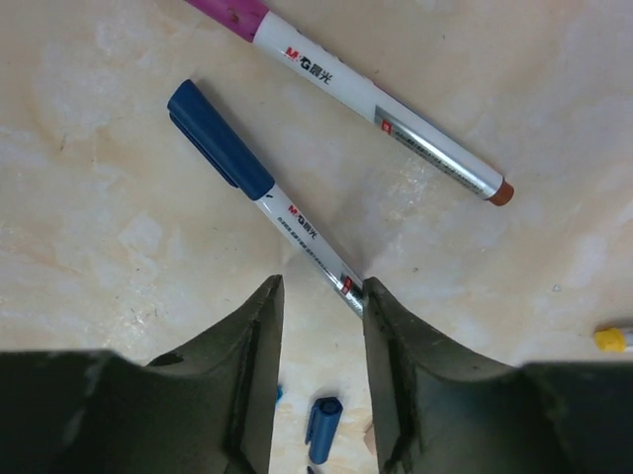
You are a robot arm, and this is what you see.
the pen at x=247, y=19 forward offset from the jaw tips along the approach axis	1.3 inches
the pen at x=247, y=19 horizontal side vs hand	left
